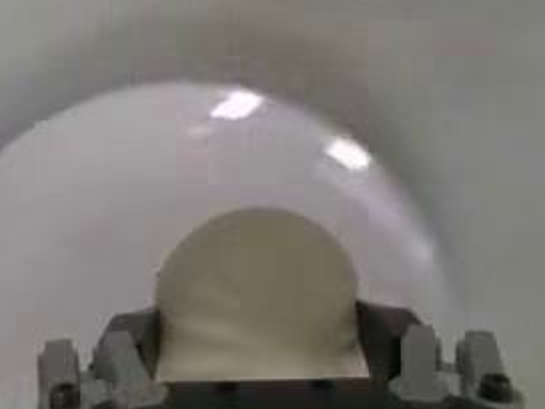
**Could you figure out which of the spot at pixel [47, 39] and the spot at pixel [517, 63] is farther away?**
the spot at pixel [517, 63]

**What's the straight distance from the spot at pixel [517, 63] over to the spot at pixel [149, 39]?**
245 millimetres

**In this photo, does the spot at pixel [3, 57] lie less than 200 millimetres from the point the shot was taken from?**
no

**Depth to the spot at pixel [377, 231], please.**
405 millimetres

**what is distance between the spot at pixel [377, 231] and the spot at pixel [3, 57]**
242 millimetres

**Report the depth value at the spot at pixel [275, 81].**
406 millimetres

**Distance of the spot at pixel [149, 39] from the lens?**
387 millimetres

